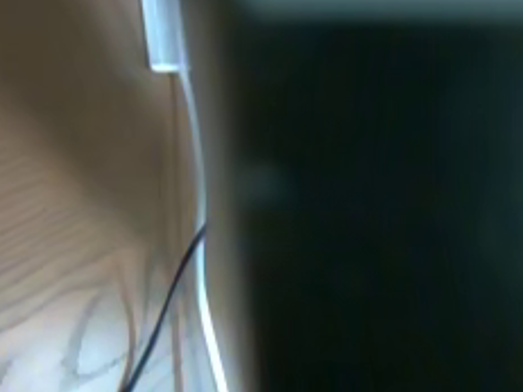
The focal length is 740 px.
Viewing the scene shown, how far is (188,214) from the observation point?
59.1 centimetres

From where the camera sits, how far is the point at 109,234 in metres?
0.479

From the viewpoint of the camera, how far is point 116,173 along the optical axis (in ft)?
1.599

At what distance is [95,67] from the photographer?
46.3 cm

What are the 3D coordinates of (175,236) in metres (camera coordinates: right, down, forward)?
(-0.060, 0.029, 0.570)

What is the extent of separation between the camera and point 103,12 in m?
0.471

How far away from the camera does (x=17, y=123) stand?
0.394 m

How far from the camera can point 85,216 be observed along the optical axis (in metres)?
0.455

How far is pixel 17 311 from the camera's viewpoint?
397 mm

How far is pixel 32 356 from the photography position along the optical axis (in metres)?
0.409

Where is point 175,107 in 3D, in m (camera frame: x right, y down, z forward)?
(-0.061, -0.066, 0.569)

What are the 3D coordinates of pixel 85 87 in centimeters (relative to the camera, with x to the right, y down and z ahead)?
(-10.0, -6.4, 45.3)
